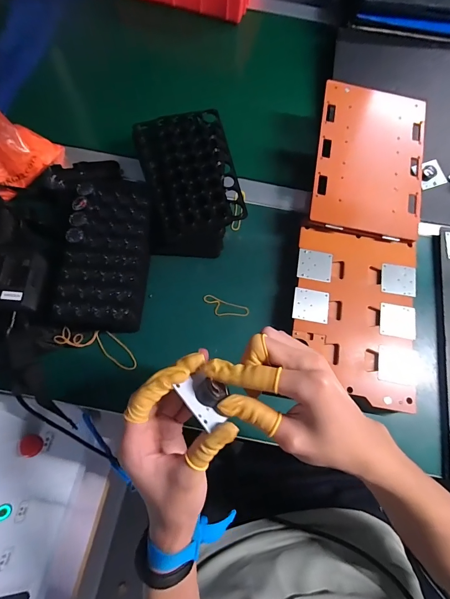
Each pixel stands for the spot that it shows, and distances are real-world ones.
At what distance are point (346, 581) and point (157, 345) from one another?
14.29 inches

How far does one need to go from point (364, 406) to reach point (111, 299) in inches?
13.76

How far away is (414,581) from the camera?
393mm

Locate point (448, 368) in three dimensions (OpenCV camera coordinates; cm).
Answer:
(30.9, 9.5, 44.1)

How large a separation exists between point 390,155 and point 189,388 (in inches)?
17.98

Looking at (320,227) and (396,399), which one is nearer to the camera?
(396,399)

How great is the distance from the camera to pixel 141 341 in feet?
1.508

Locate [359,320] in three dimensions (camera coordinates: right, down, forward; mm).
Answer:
(183, 29, 432)

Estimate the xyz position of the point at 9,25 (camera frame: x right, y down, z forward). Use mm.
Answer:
(-410, -522, 606)

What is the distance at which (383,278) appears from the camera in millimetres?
450

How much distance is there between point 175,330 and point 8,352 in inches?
8.43

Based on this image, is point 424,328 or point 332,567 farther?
point 424,328

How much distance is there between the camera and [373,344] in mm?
422

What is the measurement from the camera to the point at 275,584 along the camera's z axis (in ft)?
1.187

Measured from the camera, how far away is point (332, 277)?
449 mm

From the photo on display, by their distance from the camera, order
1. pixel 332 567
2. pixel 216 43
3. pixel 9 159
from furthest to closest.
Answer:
pixel 216 43 → pixel 9 159 → pixel 332 567

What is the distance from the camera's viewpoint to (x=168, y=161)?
45.8 centimetres

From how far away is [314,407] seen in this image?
0.740 feet

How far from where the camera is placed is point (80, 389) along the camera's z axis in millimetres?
422

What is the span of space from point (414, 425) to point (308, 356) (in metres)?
0.296

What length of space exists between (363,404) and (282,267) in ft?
0.688

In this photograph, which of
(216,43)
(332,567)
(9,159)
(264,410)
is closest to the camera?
(264,410)
